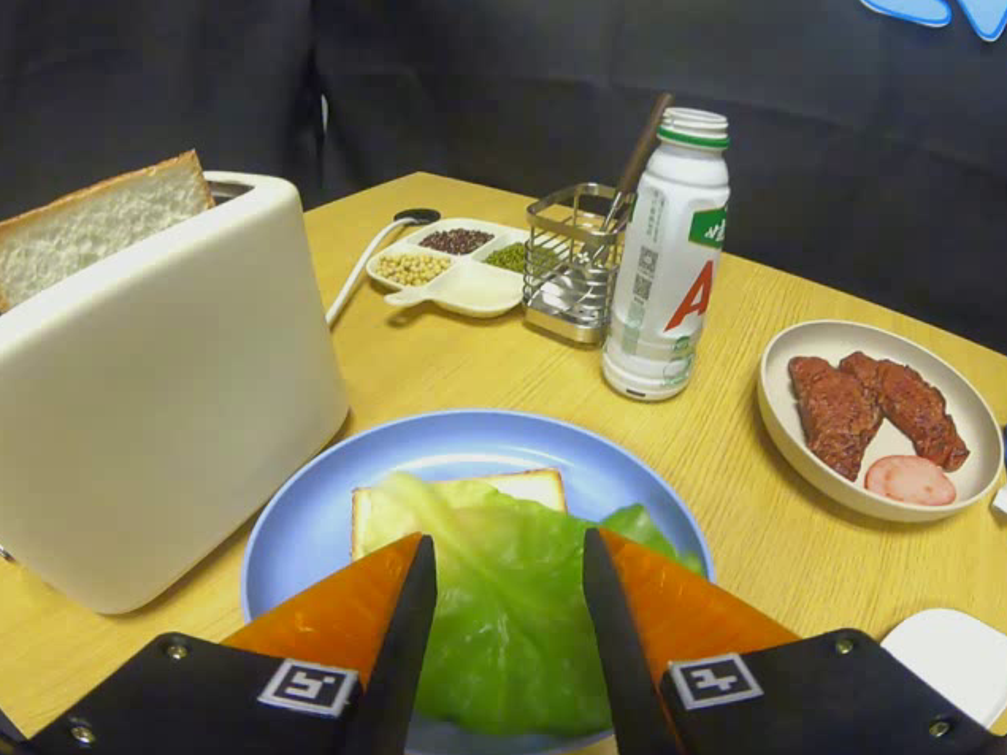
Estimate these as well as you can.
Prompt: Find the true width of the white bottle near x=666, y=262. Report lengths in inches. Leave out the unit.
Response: 2.2

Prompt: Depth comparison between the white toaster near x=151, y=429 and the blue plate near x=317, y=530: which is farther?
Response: blue plate

